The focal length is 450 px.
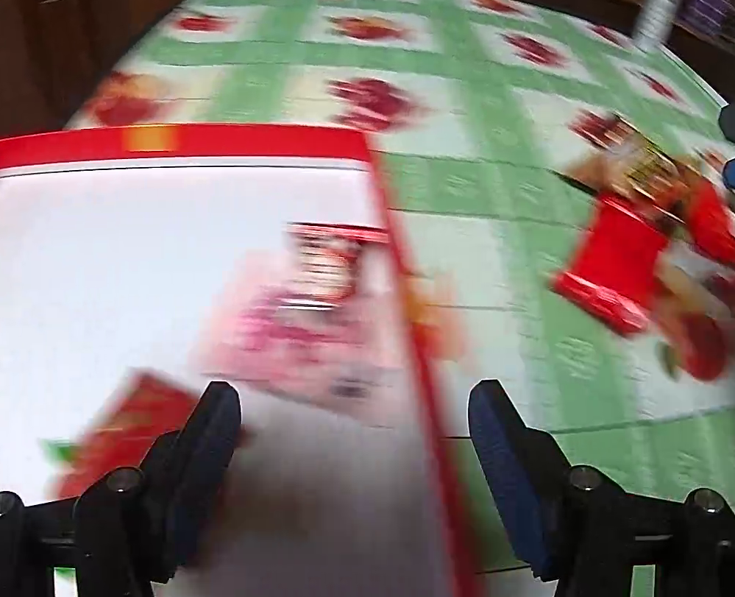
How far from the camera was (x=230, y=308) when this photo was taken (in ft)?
0.641

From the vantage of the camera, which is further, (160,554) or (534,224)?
(534,224)

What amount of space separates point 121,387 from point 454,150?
0.257 meters

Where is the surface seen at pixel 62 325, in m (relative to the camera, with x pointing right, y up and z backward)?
(-0.139, -0.014, -0.173)

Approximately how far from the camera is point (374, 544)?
14.5 centimetres

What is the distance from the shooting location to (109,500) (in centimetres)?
6.5

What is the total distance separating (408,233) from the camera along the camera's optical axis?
0.250 metres

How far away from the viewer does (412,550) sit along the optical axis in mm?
145

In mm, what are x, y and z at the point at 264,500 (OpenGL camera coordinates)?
(-36, -73, -148)

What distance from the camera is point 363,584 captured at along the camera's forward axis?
13.5 centimetres

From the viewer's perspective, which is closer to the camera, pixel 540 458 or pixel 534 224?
pixel 540 458

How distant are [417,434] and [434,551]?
1.85 inches

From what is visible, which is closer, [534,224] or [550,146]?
[534,224]

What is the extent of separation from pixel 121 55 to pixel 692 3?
5.691ft

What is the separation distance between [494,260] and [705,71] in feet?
5.435

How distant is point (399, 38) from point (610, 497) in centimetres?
48.0

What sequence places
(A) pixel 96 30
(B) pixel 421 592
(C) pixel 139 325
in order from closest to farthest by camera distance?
1. (B) pixel 421 592
2. (C) pixel 139 325
3. (A) pixel 96 30

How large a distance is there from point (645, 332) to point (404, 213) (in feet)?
0.521

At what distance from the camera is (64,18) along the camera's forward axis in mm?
975

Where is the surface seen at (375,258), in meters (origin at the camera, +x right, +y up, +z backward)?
(0.004, 0.019, -0.216)

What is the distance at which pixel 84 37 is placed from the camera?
107.5 cm

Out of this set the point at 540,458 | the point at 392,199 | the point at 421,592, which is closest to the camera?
the point at 540,458

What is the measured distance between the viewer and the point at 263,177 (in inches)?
10.02
